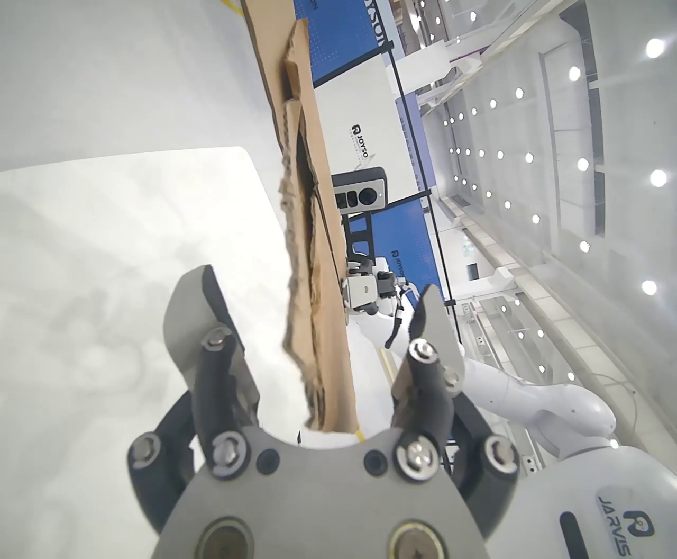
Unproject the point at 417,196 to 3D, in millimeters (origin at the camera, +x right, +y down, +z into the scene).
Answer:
(1054, -982, 2830)

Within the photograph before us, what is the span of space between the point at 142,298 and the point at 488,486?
0.363m

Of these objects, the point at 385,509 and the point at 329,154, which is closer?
the point at 385,509

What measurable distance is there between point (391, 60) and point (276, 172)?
159.5 cm

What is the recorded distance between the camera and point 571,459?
36.4cm

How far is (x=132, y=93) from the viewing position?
1.012 metres

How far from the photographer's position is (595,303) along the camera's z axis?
3.809 metres

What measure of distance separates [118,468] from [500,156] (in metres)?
7.330

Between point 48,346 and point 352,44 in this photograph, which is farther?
point 352,44

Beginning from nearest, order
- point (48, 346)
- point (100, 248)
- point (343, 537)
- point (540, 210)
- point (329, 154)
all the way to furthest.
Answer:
point (343, 537)
point (48, 346)
point (100, 248)
point (329, 154)
point (540, 210)

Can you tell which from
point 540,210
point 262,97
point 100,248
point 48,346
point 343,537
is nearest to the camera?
point 343,537

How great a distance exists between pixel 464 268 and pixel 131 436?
22.727 ft

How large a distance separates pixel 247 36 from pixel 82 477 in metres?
3.218

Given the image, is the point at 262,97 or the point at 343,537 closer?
the point at 343,537

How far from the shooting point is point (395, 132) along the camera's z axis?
2.580 meters

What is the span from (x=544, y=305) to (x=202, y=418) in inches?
243.94

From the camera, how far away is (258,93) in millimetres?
2154

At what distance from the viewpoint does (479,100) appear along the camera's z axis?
556.0 cm

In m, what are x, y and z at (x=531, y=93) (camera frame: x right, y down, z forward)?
(3.710, -3.389, 4.168)

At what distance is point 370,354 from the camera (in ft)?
10.837

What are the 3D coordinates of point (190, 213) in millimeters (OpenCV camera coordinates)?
(-215, -114, 404)

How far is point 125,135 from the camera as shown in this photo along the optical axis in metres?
0.952

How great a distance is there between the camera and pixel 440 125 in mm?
6452
